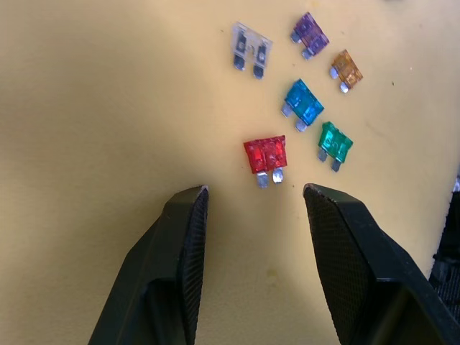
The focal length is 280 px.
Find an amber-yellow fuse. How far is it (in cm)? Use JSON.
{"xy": [345, 68], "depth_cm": 15.0}
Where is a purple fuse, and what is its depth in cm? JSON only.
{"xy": [310, 33], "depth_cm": 13.8}
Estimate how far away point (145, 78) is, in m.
0.094
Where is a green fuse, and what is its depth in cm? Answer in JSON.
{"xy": [335, 142], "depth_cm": 13.5}
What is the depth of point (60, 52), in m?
0.083
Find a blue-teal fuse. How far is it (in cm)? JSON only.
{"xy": [303, 103], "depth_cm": 12.7}
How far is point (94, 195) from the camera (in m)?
0.083
